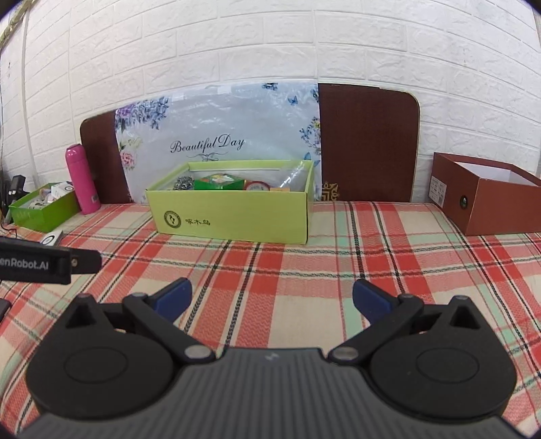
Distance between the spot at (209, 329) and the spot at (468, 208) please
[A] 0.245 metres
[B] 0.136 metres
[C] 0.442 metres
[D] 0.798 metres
C

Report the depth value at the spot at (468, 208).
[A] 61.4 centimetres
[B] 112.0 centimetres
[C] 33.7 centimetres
C

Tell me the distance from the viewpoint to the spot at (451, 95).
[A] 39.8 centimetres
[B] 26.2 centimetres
A

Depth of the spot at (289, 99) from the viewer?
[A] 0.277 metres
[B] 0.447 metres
B

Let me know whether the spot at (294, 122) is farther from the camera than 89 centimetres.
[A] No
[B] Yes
A

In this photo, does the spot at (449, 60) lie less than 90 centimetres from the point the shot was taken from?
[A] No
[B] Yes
B

